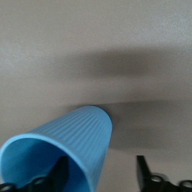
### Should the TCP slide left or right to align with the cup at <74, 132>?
Left.

